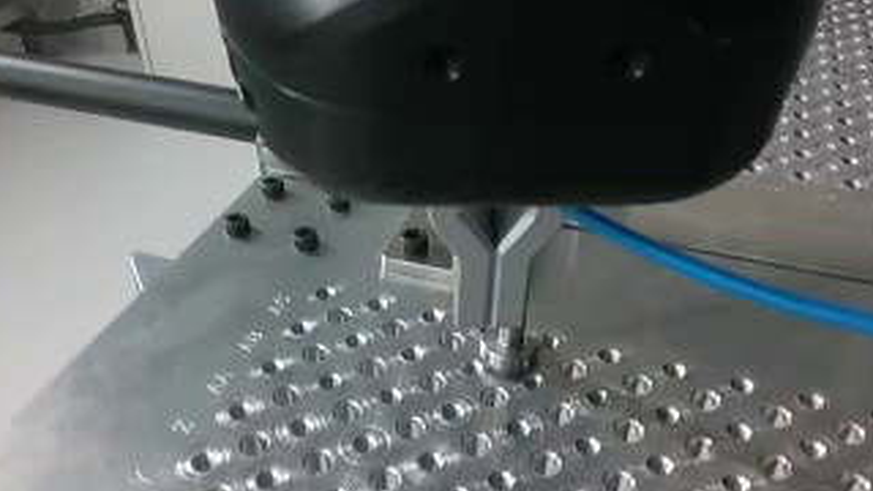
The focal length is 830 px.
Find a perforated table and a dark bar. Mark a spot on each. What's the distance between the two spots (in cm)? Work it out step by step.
Perforated table: pixel (383, 454), depth ≈ 23.3 cm
Dark bar: pixel (42, 85), depth ≈ 51.2 cm
Gap in the image plane ≈ 27.6 cm
Depth gap = 51.2 - 23.3 = 27.9 cm
Total distance = sqrt(gap in the image plane^2 + depth gap^2) = sqrt(27.6^2 + 27.9^2) = 39.2 cm
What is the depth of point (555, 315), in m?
0.283
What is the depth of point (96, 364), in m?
0.264
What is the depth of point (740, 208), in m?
0.337
